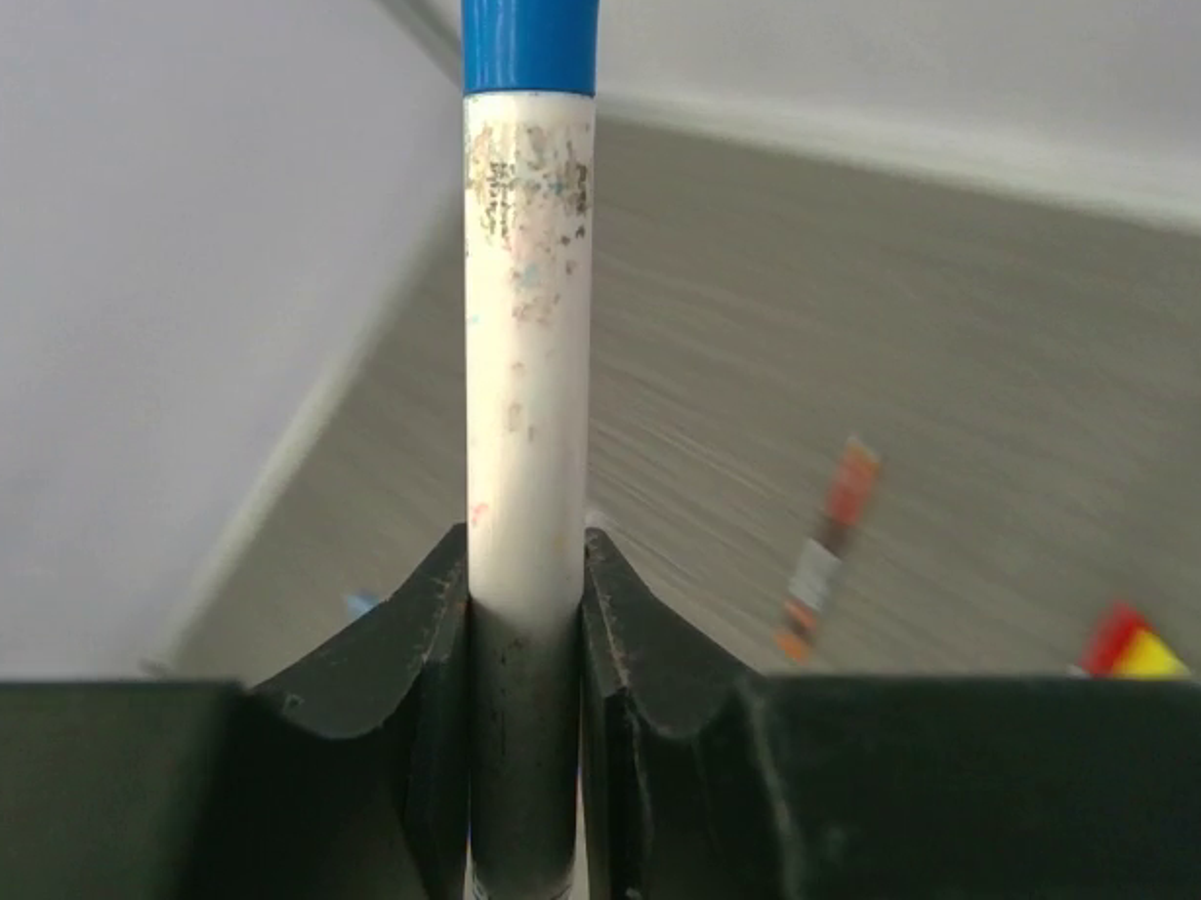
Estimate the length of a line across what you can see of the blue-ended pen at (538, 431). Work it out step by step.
Actual size ≈ 1.4 cm
Endpoints: (467, 431), (586, 431)
Apparent size = 586 - 467 = 119 px
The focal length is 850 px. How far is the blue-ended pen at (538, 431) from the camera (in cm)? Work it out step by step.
Distance from the camera = focal length × actual size / apparent size = 850 × 1.4 / 119 = 10.0 cm
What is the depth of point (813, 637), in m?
0.427
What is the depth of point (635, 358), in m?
0.552
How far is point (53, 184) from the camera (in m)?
0.644
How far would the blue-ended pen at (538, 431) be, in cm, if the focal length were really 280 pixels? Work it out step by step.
Distance from the camera = focal length × actual size / apparent size = 280 × 1.4 / 119 = 3.3 cm
